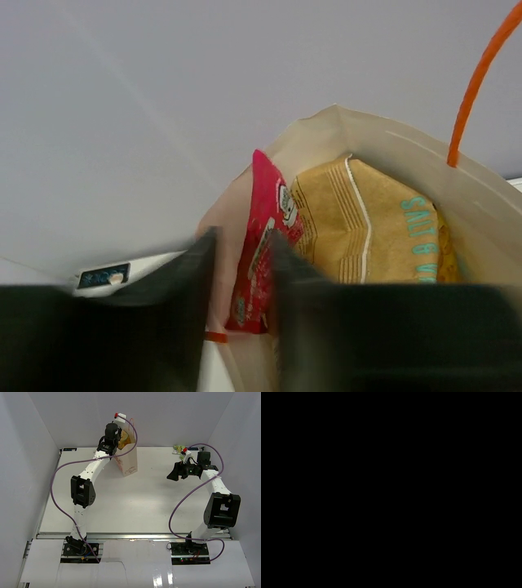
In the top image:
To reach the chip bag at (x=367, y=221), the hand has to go right.
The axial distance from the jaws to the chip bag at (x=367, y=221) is 0.023 metres.
